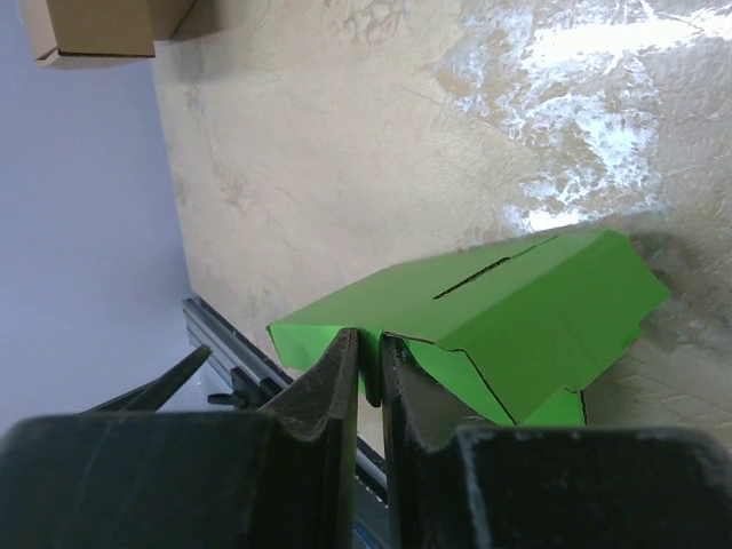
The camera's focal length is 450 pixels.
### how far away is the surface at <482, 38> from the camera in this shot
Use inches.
7.3 in

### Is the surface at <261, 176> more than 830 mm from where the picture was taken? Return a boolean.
False

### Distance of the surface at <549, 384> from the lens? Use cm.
11.8 cm

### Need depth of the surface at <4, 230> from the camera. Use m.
0.528 m

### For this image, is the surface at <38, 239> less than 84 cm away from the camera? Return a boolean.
True

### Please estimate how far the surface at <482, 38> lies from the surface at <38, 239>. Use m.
0.591 m

